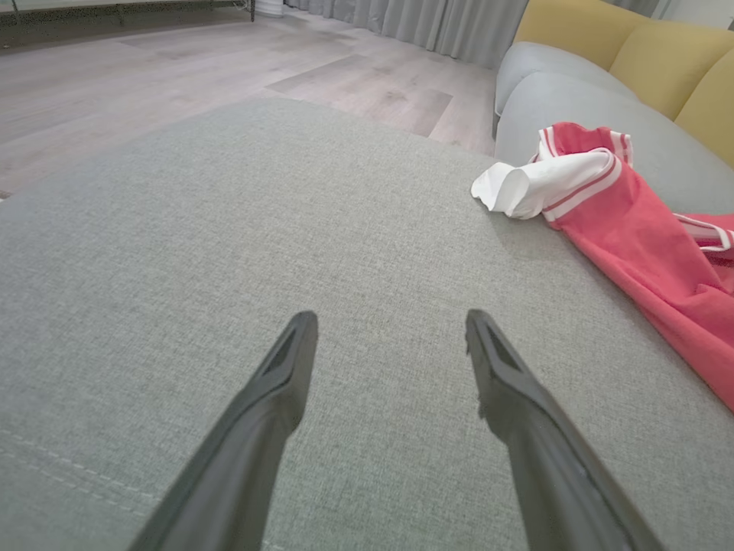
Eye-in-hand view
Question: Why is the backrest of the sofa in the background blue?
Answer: The backrest of the sofa is not blue; it is yellow.

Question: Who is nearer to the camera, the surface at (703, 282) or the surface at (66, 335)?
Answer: the surface at (66, 335)

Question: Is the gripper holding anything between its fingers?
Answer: No, it is empty.

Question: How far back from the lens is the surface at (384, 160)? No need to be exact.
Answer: roughly 372 mm

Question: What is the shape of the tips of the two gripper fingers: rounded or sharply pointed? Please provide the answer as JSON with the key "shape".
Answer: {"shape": "rounded"}

